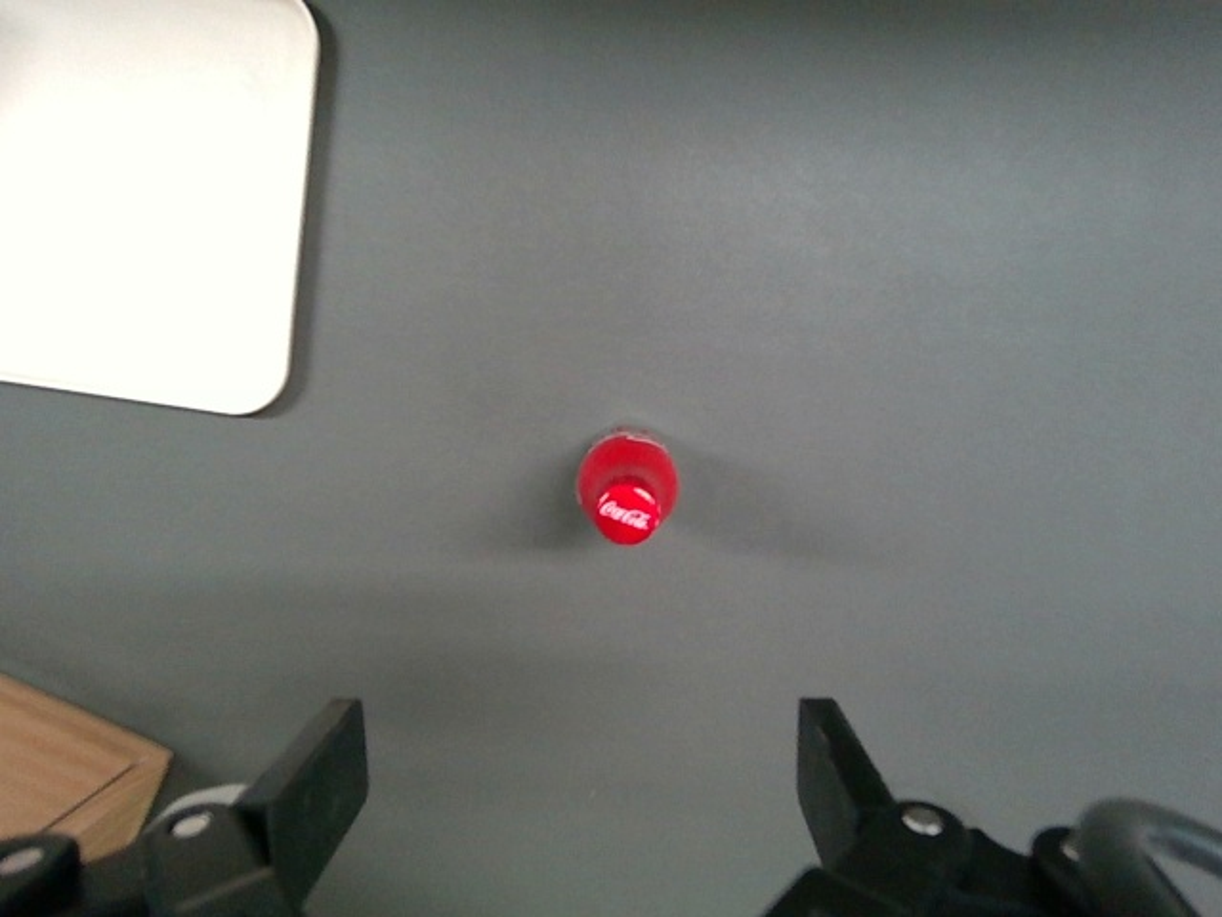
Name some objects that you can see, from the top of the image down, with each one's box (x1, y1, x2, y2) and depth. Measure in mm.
white tray: [0, 0, 319, 415]; 458 mm
red coca-cola bottle: [577, 428, 680, 546]; 344 mm
wooden box: [0, 674, 172, 860]; 452 mm

